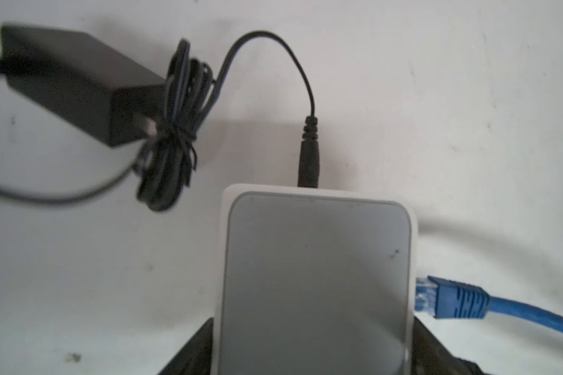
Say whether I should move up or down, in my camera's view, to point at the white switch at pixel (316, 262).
In the picture, up.
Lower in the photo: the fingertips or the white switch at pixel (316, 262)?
In the photo, the fingertips appear lower than the white switch at pixel (316, 262).
